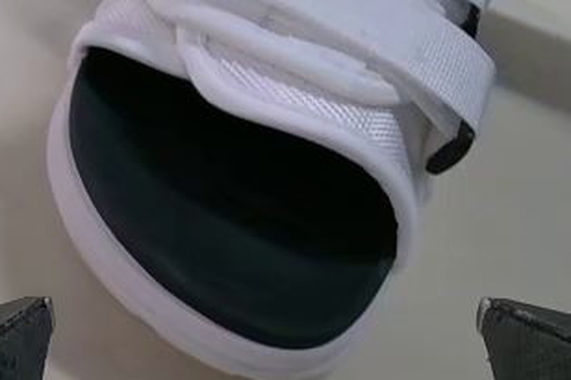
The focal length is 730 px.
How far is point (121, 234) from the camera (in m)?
0.17
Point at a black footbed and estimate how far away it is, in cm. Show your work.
Location: (247, 219)
Edge pixels: (71, 139), (379, 288)
Apparent size = √((379 - 71)² + (288 - 139)²) = 342 px
Actual size ≈ 8.2 cm
Distance = focal length · actual size / apparent size = 730 · 8.2 / 342 = 17.5 cm
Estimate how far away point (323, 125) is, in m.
0.16
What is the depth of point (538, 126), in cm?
28.8
